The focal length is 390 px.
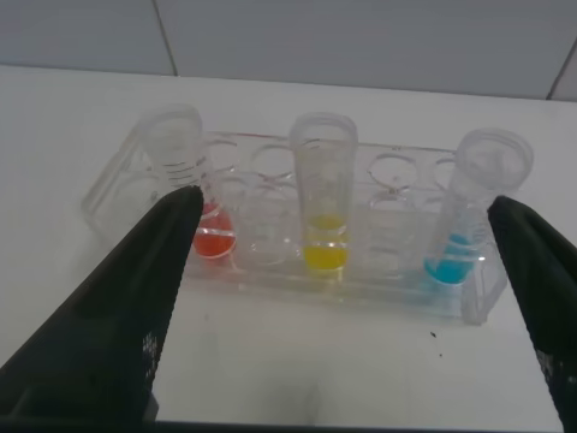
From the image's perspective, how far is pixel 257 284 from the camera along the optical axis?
266 mm

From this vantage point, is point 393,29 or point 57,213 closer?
point 57,213

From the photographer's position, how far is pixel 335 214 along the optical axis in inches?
8.87

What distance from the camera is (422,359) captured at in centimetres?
22.5

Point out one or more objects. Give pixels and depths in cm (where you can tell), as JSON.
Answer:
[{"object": "red-orange tube", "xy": [215, 241], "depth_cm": 23.5}, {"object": "blue test tube", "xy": [467, 215], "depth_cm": 18.1}, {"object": "clear rack", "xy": [290, 267]}, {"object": "yellow test tube", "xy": [323, 197], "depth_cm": 21.7}]

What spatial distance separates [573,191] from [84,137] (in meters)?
0.447

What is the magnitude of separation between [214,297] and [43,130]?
288mm

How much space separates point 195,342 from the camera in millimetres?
247

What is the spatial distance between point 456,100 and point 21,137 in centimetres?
44.3

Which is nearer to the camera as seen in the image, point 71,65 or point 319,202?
point 319,202

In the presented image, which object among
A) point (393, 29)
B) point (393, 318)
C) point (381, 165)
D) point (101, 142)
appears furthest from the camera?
point (101, 142)

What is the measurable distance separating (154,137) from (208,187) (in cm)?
3.5

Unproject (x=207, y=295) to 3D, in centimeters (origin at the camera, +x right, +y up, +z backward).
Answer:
(-5.4, -5.3, -26.5)

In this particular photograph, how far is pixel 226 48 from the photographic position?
1.336 ft

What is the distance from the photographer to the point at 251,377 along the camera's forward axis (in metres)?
0.229

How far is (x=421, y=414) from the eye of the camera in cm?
20.6

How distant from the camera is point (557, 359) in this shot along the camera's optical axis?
8.3 cm

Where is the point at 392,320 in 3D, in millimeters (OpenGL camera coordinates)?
(66, -66, -242)
